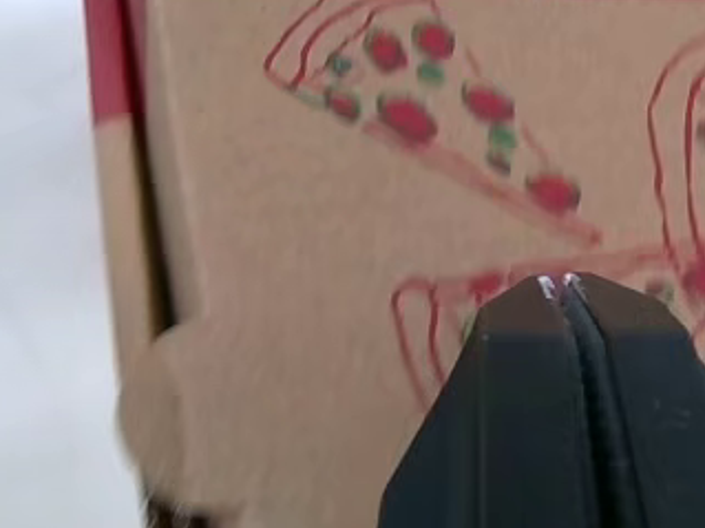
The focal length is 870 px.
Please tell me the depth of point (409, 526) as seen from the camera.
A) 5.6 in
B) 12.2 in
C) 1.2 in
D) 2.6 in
D
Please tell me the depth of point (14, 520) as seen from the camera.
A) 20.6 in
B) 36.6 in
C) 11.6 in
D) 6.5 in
D
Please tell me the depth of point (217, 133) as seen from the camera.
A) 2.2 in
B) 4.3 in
B
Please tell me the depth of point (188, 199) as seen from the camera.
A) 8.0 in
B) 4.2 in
B
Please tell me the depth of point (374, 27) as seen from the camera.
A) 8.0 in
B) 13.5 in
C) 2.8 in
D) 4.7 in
D
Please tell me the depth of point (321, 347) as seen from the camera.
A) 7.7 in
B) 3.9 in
B
